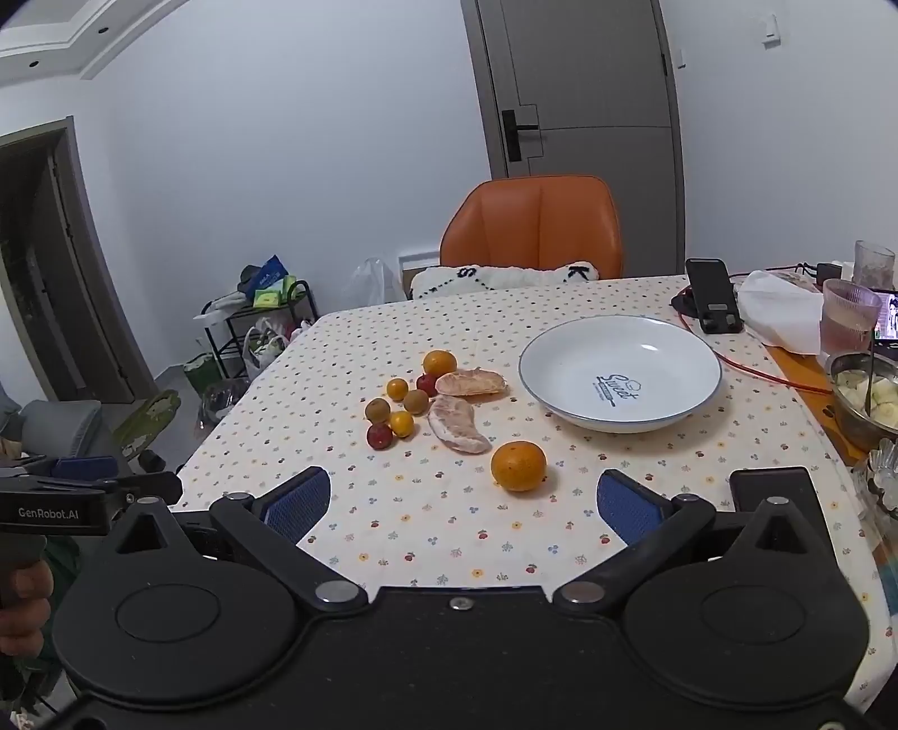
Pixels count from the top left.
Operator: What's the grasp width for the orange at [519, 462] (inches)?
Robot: 1.7
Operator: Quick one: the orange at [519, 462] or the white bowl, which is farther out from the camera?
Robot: white bowl
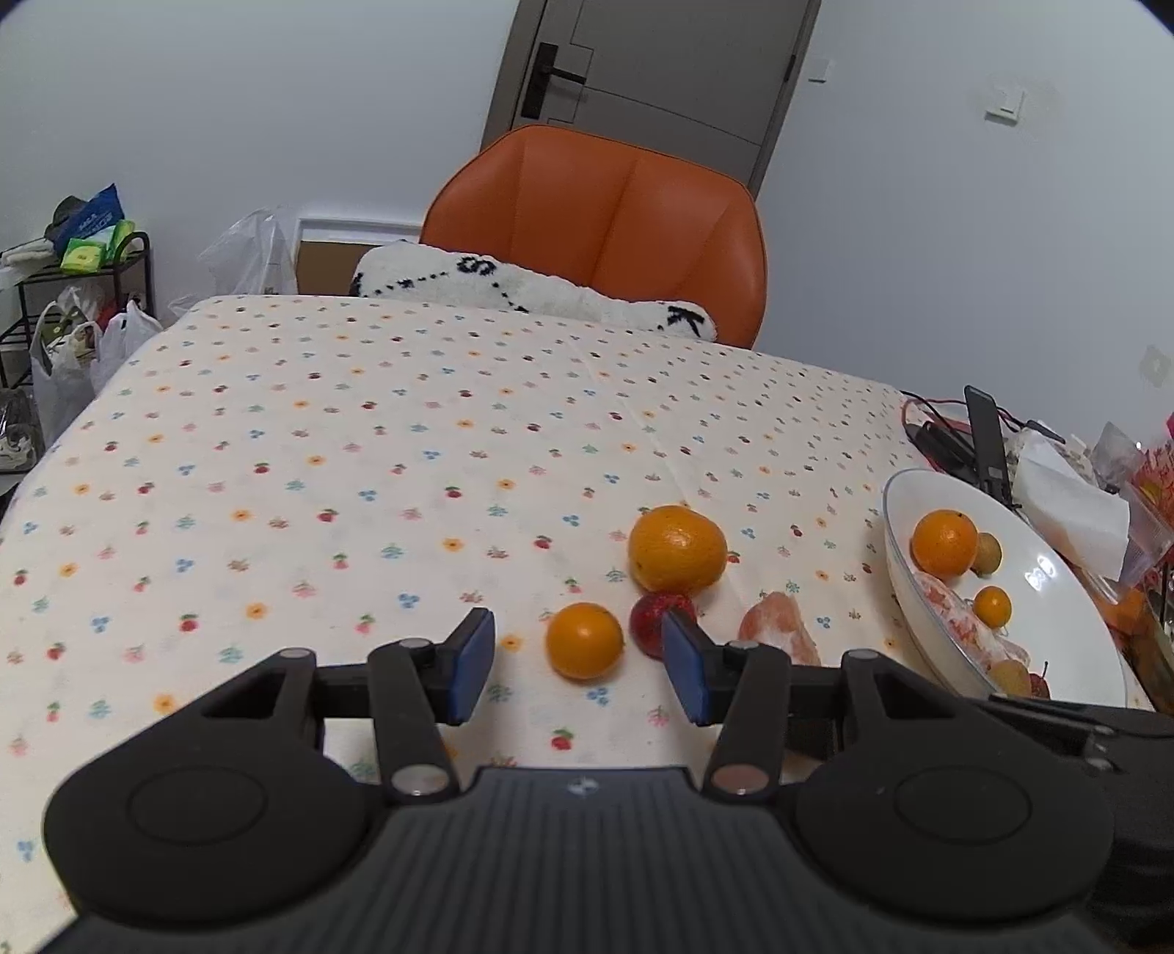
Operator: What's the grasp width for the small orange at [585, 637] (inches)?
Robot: 1.0
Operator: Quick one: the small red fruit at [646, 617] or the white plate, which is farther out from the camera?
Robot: white plate
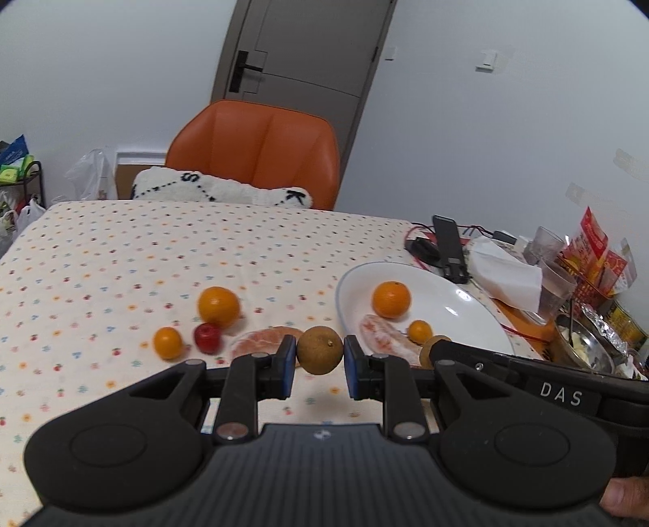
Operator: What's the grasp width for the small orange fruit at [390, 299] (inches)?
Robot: 1.6
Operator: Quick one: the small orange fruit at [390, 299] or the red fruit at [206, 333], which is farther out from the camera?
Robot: small orange fruit
